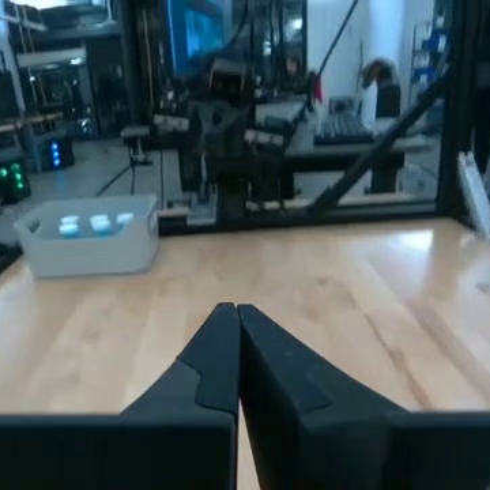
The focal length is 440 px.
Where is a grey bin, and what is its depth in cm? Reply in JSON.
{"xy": [117, 253], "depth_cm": 61.2}
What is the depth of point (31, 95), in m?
4.97
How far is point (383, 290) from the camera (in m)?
0.51
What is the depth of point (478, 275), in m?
0.52
